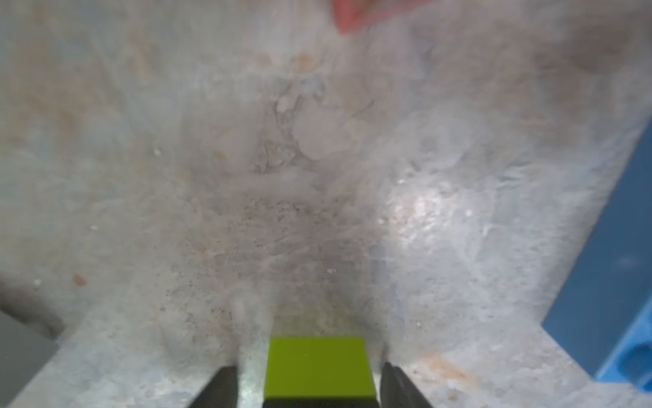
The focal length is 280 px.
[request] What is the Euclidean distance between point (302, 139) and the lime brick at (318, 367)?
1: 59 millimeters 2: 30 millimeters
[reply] 1
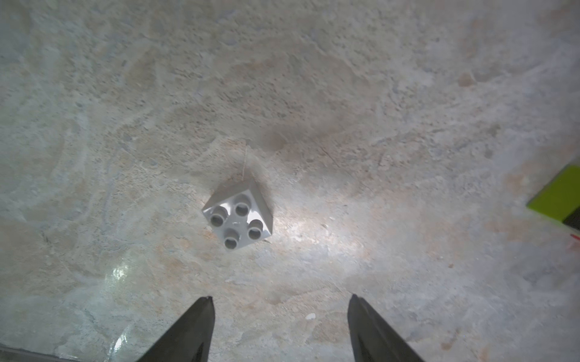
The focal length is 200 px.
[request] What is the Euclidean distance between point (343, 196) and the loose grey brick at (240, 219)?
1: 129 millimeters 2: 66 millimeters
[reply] 2
